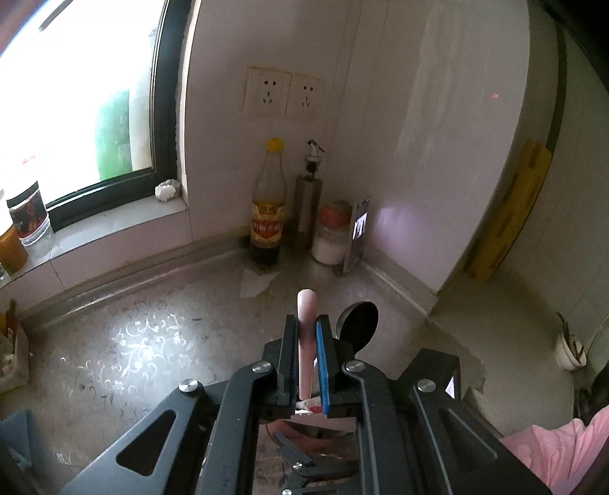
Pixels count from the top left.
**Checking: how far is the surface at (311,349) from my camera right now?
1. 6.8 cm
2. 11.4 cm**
2. 11.4 cm

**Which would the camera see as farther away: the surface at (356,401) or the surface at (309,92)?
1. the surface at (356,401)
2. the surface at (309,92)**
2. the surface at (309,92)

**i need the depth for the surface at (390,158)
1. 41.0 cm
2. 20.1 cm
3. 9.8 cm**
1. 41.0 cm

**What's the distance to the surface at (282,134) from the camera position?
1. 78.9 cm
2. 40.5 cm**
2. 40.5 cm

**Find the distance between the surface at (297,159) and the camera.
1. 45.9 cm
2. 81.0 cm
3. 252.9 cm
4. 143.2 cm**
1. 45.9 cm

